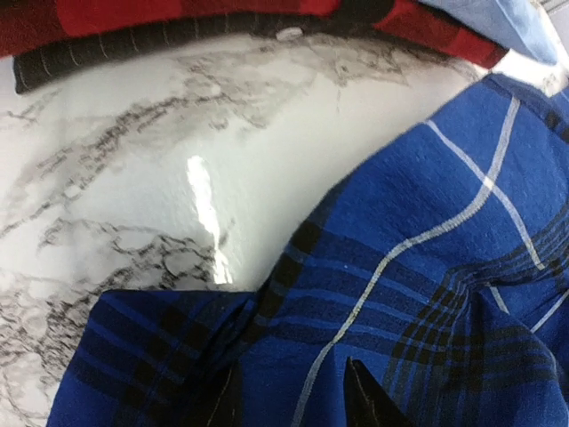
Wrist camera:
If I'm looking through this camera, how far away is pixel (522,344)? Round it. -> ~0.10 m
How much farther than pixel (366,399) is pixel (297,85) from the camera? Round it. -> ~0.05 m
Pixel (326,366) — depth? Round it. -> ~0.10 m
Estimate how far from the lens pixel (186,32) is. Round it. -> ~0.10 m
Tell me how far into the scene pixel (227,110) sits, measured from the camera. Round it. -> ~0.11 m
